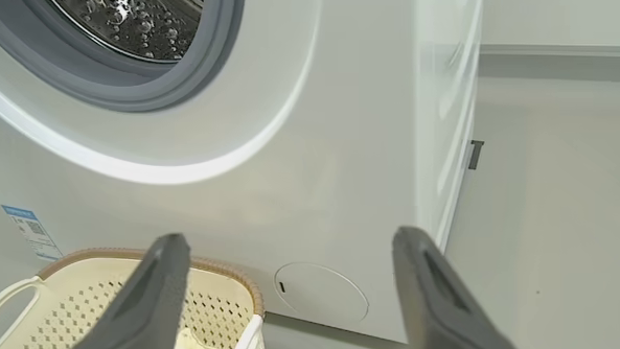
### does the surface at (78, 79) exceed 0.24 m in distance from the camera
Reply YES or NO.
YES.

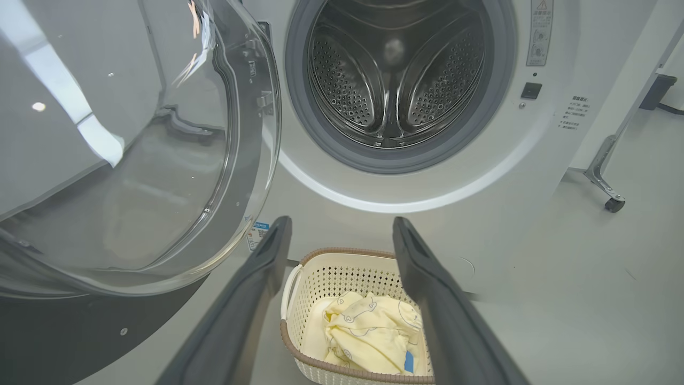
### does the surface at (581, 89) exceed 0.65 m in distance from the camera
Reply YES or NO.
NO.

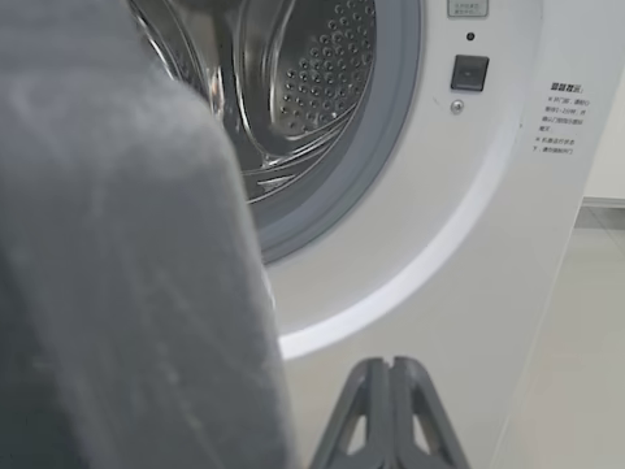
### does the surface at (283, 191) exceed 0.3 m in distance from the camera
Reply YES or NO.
YES.

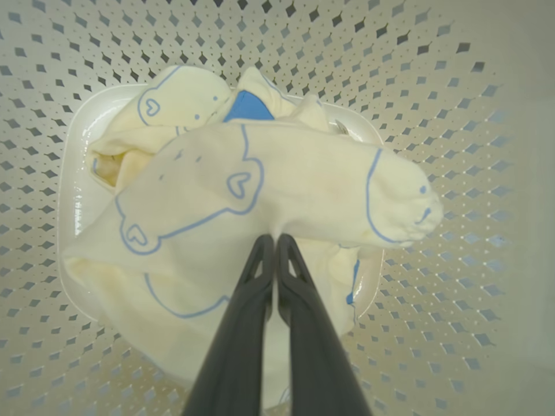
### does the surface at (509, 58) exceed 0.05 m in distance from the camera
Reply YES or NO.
YES.

